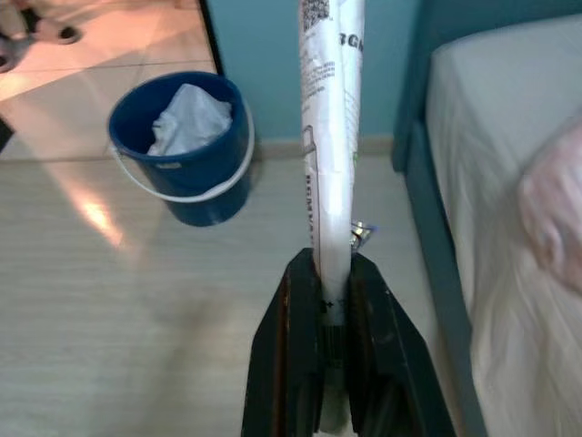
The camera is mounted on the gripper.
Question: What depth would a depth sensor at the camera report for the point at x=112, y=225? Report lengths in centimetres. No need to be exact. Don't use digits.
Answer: Ninety-six centimetres

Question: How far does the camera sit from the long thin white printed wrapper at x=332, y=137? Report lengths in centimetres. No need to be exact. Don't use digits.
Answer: Eight centimetres

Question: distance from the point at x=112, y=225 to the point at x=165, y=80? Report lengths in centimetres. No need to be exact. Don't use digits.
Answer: Forty centimetres

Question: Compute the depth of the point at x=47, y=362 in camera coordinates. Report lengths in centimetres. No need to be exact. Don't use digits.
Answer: Eighty centimetres

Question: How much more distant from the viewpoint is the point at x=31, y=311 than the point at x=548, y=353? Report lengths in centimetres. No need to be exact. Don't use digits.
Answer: Fifty centimetres

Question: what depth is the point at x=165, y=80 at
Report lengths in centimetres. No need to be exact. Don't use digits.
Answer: Eighty-five centimetres

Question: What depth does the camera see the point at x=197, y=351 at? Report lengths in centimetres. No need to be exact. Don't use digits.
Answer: Seventy-eight centimetres

